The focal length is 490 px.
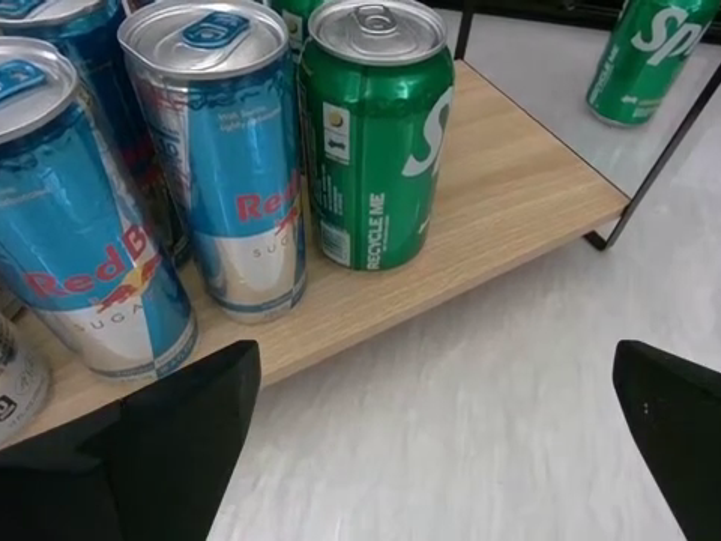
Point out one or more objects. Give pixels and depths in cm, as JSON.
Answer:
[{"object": "green can", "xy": [376, 136], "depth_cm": 19.2}]

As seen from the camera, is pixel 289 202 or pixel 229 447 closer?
pixel 229 447

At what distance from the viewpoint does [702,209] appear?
37.1 centimetres

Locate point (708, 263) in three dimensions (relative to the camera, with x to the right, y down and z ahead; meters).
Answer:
(0.253, -0.005, 0.337)

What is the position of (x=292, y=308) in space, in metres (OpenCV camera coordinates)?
(-0.035, 0.020, 0.252)

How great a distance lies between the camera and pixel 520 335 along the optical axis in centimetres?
29.7

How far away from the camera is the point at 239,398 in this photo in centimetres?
9.7

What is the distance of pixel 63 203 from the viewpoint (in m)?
0.14

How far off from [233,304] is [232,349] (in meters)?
0.14

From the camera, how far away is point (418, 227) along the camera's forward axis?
0.25 metres

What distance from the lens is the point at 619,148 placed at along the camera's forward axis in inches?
16.43

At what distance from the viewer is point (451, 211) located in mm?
297

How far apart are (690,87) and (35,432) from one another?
0.61m

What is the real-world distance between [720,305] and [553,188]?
0.464ft

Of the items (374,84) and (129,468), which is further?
(374,84)

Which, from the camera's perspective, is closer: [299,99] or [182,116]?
[182,116]

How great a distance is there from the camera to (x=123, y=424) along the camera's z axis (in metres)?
0.07

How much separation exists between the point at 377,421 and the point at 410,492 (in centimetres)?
4.0
